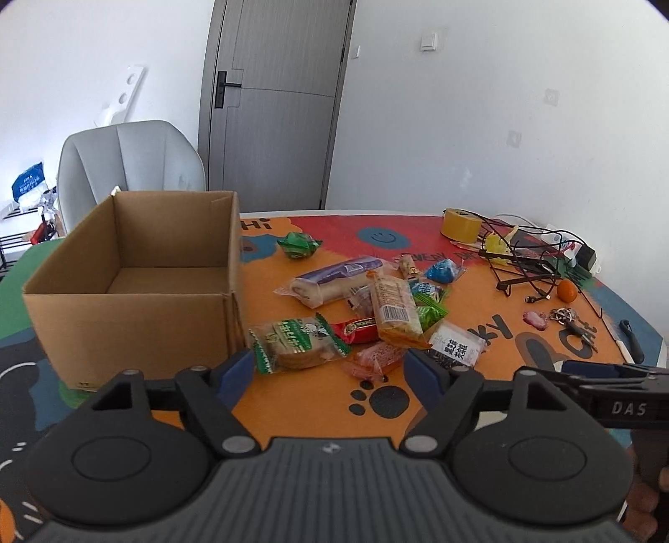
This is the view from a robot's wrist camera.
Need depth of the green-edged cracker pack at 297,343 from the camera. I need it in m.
0.248 metres.

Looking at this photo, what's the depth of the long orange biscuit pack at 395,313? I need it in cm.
25.8 centimetres.

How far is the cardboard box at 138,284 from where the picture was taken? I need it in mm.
295 millimetres.

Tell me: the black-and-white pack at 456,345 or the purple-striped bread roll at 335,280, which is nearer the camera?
The black-and-white pack.

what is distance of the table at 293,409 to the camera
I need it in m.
0.215 metres.

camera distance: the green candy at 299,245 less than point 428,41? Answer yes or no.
Yes.

